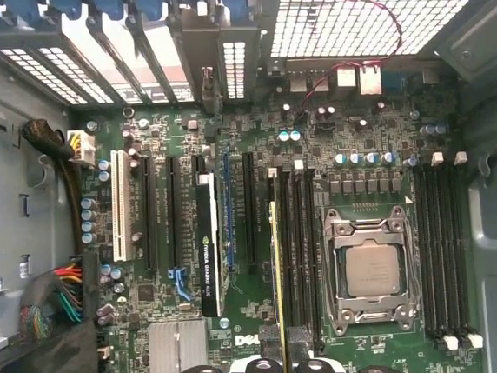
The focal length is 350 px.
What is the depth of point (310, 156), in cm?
28.8
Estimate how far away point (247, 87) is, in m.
0.26
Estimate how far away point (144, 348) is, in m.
0.27
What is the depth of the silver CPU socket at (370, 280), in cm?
28.4
